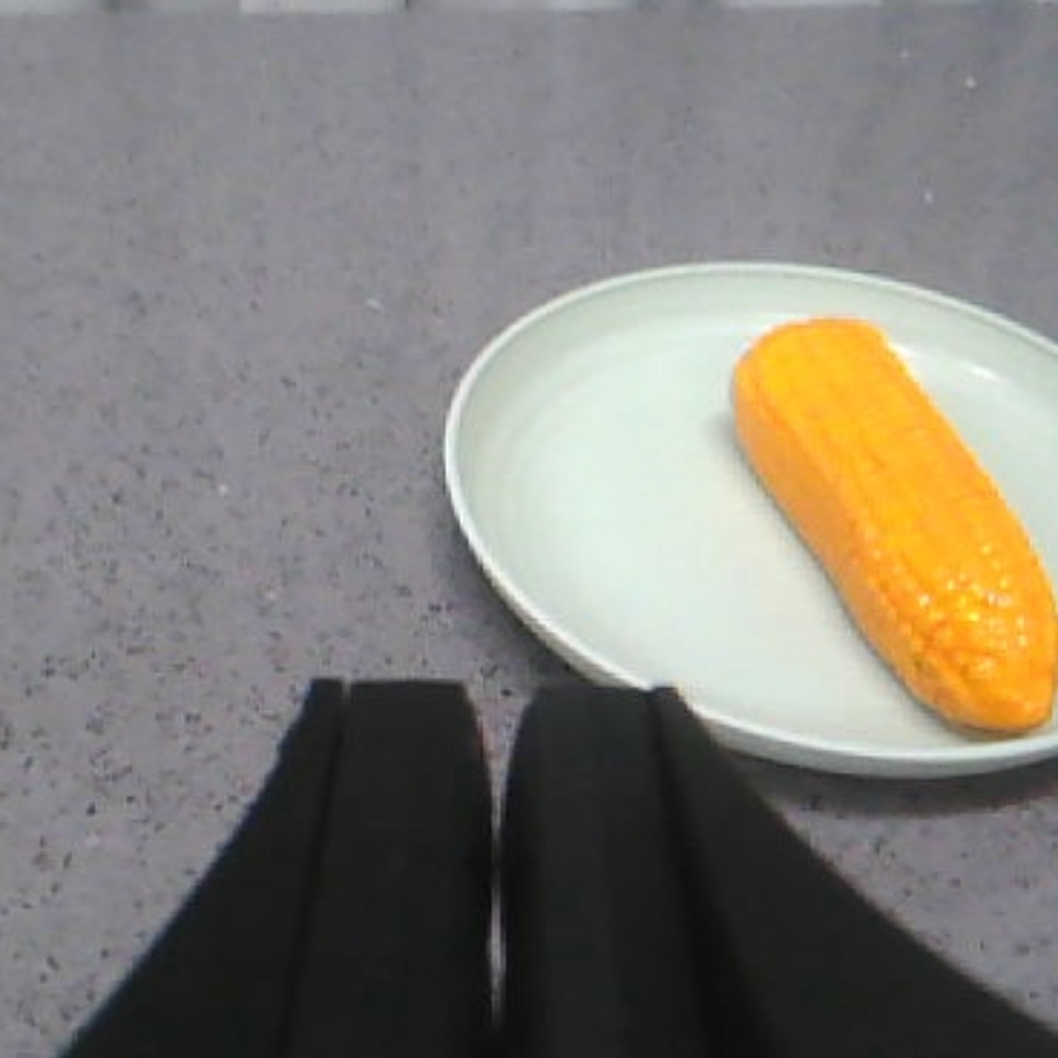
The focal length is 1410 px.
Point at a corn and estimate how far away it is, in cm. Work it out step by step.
Location: (861, 461)
Edges: (832, 577), (985, 475)
Size in the image = √((985 − 832)² + (577 − 475)²) = 184 px
Real size ≈ 4.4 cm
Depth = focal length × real size / size in the image = 1410 × 4.4 / 184 = 33.7 cm
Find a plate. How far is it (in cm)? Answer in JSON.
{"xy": [610, 513], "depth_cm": 38.1}
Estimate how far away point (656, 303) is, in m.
0.437
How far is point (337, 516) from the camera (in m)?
0.382
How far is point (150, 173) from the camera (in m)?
0.533
